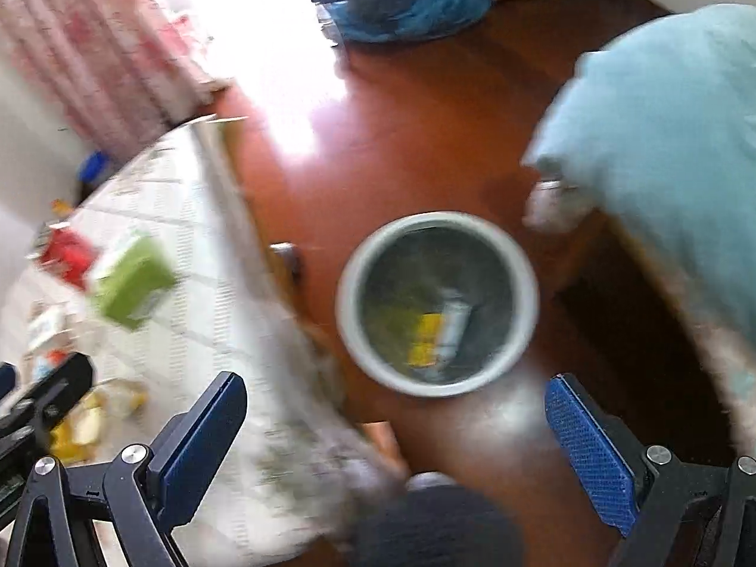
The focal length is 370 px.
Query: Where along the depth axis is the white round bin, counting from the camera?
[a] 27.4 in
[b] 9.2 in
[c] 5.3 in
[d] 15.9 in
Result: a
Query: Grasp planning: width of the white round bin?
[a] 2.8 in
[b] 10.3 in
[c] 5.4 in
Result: b
